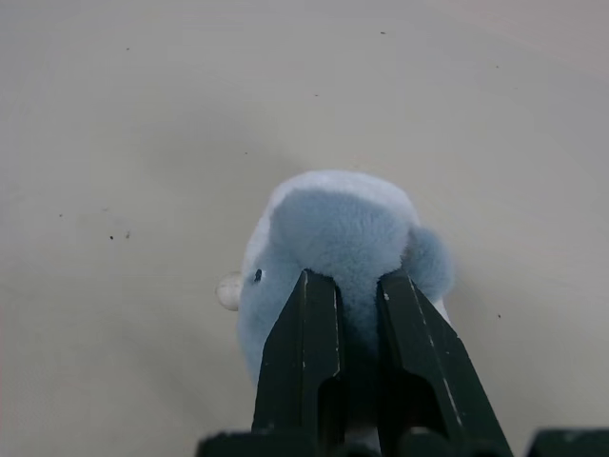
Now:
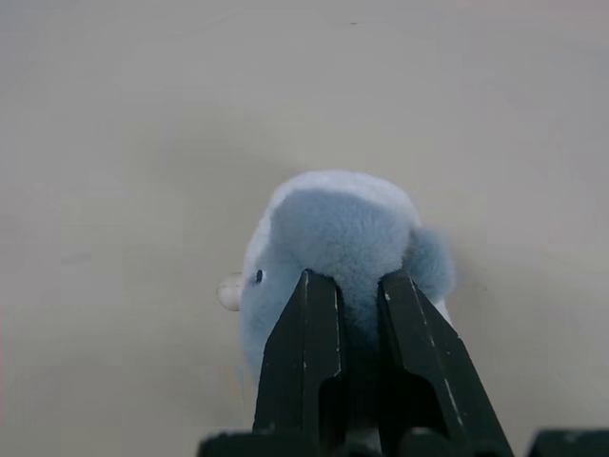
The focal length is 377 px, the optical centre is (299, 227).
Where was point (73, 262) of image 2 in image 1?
[105, 242]
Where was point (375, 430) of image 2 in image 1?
on the gripper
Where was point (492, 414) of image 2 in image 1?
on the gripper
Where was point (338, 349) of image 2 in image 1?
on the gripper
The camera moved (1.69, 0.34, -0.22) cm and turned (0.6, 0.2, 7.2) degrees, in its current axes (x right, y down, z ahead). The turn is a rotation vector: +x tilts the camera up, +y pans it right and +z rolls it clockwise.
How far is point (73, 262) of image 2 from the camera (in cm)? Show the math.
Same point in image 1: (105, 242)
Lens distortion: small
Without the rotation = (105, 242) rotated by (-0.6, -0.2, -7.2) degrees = (107, 270)
Parallax in x = 107 - 73 = 34 px
Pixels from centre = 107 - 299 = -192 px
Depth = (focal length * move right - pixels from centre * move ahead) / parallax = (377 * 1.69 - (-192) * (-0.22)) / 34 = (637.13 - 42.24) / 34 = 594.89 / 34 = 17.5 cm
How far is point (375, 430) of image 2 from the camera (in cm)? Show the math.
Same point in image 1: it moves with the camera, so can't triangulate
Depth: about 7.4 cm
